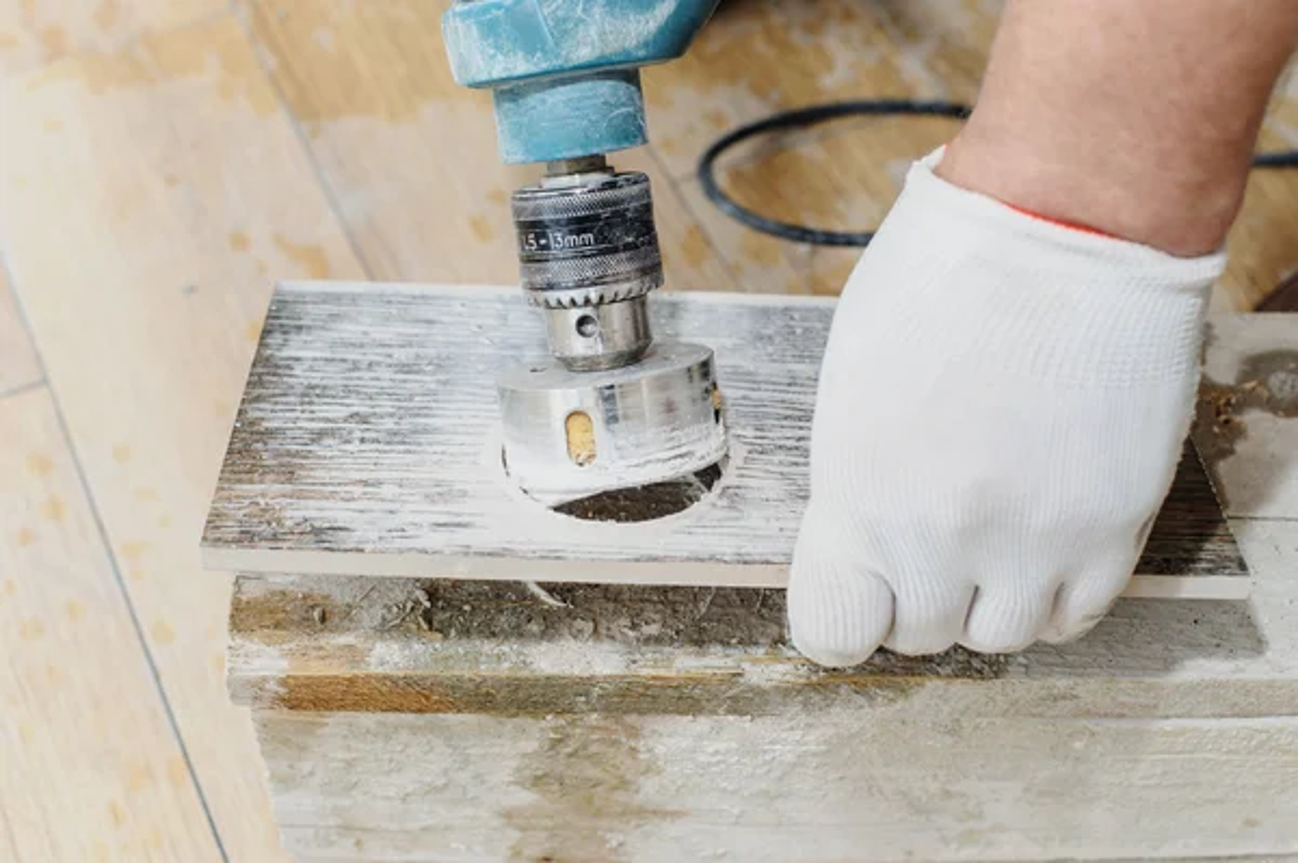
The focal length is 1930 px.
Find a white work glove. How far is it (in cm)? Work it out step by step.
Pixel: (989, 429)
Opposite edges: (855, 662), (1084, 234)
Span in the image = sqrt((1084 - 855)^2 + (662 - 234)^2) = 485 px
Physical span ≈ 13.2 cm
Depth = focal length * physical span / span in the image = 1930 * 13.2 / 485 = 52.5 cm
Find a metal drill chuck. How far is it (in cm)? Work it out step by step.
Pixel: (589, 260)
Opposite edges: (576, 161), (604, 368)
Span in the image = sqrt((604 - 576)^2 + (368 - 161)^2) = 209 px
Physical span ≈ 6.1 cm
Depth = focal length * physical span / span in the image = 1930 * 6.1 / 209 = 56.3 cm
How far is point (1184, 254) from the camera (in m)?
0.514
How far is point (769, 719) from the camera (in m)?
0.613
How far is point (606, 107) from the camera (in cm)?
56.3
